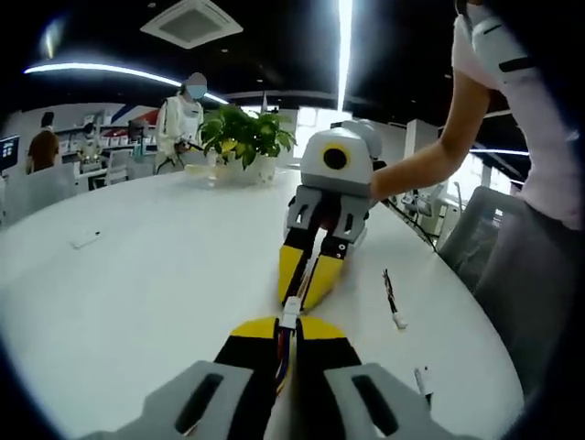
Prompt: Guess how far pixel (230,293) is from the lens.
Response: approx. 6.4 in

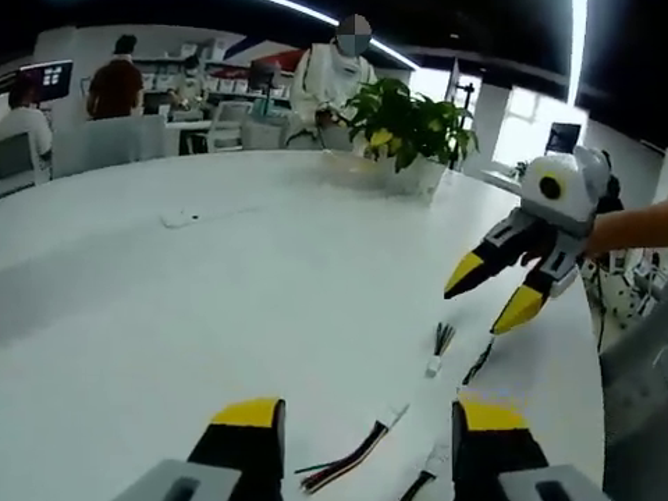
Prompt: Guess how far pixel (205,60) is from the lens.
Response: approx. 176.1 in

